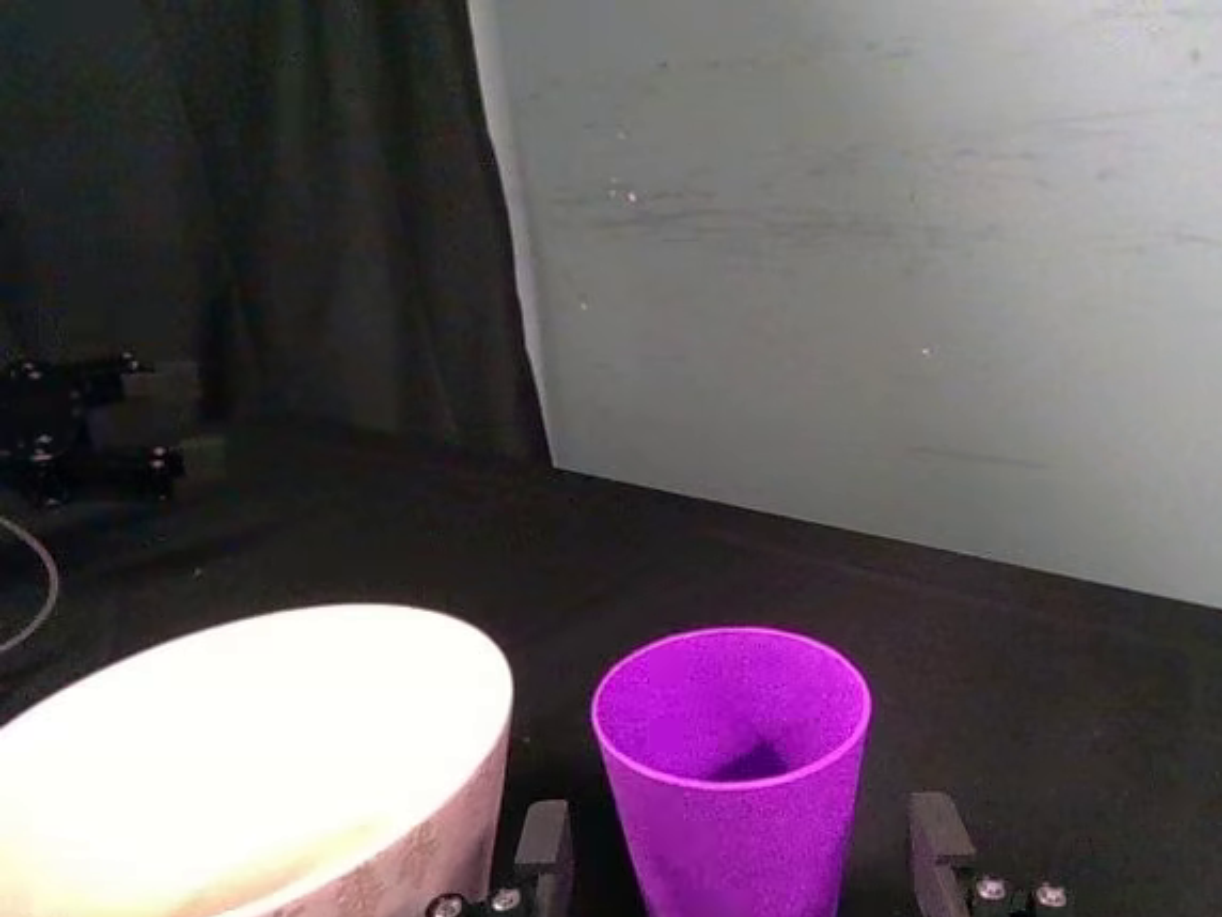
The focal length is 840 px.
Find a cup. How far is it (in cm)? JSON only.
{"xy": [733, 727], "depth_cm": 23.1}
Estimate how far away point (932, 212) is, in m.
0.67
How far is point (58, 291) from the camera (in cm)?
73.1
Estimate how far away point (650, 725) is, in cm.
22.2
